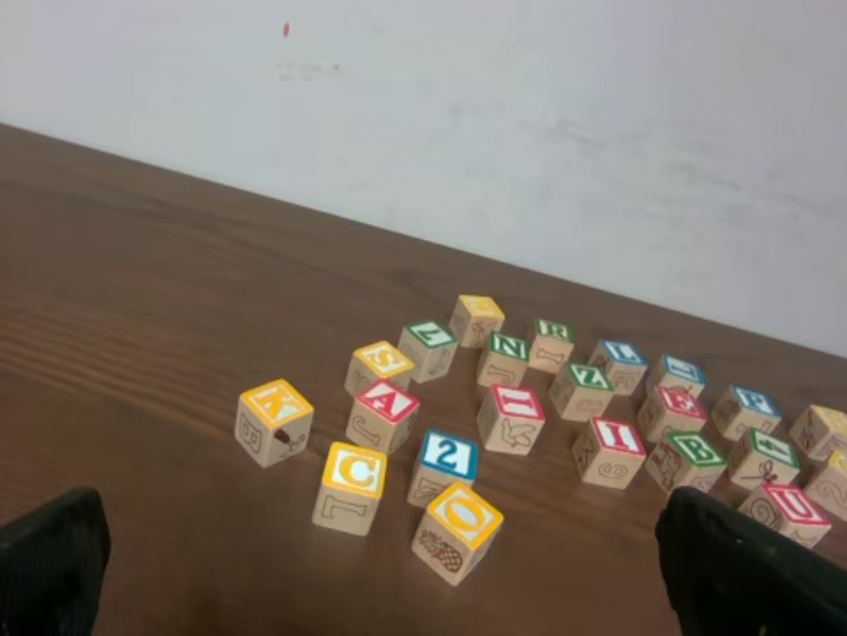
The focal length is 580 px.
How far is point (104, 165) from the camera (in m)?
0.597
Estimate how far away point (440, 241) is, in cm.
62.3
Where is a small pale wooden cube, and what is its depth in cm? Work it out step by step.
Position in the image: (607, 449)
Edge pixels: (602, 484), (615, 421)
Span in the image = sqrt((615 - 602)**2 + (484 - 421)**2) = 64 px
Physical span ~ 3.9 cm
Depth = focal length * physical span / span in the image = 580 * 3.9 / 64 = 35.3 cm
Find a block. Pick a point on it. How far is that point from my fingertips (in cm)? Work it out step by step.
Where the fingertips would meet: pixel (372, 521), depth ~ 9.5 cm
Block: pixel (463, 522), depth ~ 27.1 cm
Forward = object depth - fingertip depth = 27.1 - 9.5 = 17.6 cm
Right of the fingertips ~ 4.1 cm
Down from the fingertips ~ 6.2 cm
Straight-line distance = sqrt(forward**2 + right**2 + down**2) = sqrt(17.6**2 + 4.1**2 + 6.2**2) = 19.1 cm
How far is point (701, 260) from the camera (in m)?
0.590
